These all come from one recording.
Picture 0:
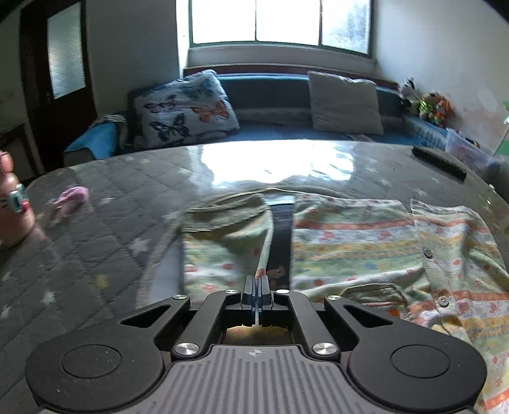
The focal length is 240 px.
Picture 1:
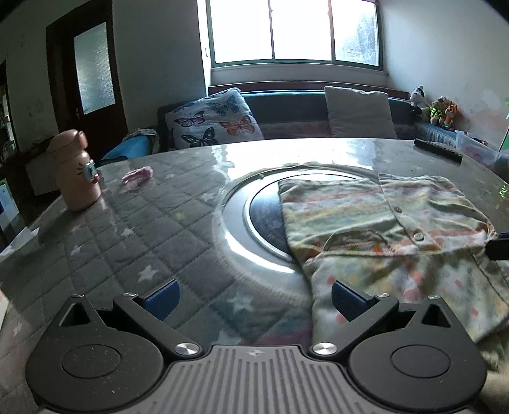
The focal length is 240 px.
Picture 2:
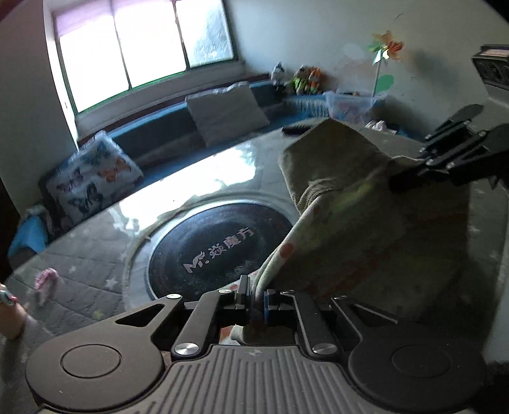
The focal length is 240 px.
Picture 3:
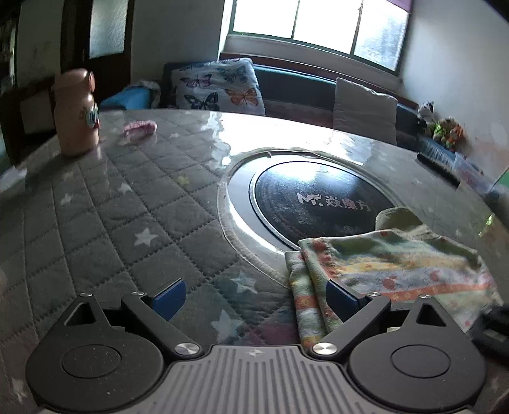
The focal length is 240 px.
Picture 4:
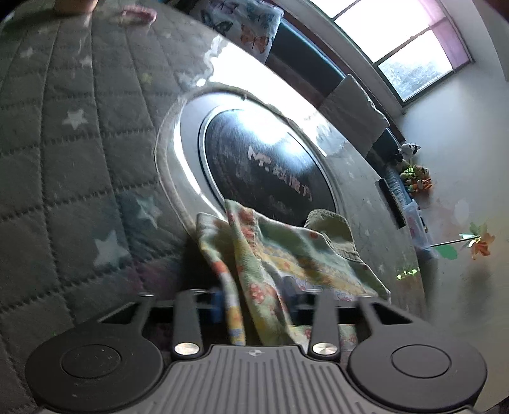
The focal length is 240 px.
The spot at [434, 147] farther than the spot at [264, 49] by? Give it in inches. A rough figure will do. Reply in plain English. 21 in, approximately.
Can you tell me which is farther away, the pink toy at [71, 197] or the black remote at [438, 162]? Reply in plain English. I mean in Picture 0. The black remote lies farther out.
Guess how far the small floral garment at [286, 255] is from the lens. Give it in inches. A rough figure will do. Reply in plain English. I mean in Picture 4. Its depth is about 8 in.
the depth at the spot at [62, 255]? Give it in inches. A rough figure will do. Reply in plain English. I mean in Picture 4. Approximately 4 in.
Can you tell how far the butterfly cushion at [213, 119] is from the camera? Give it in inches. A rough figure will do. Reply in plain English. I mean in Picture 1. The camera is 60 in from the butterfly cushion at [213, 119].
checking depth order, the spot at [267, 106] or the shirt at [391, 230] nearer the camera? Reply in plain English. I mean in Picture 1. The shirt at [391, 230], I think.
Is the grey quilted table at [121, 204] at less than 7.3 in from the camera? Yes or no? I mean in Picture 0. no
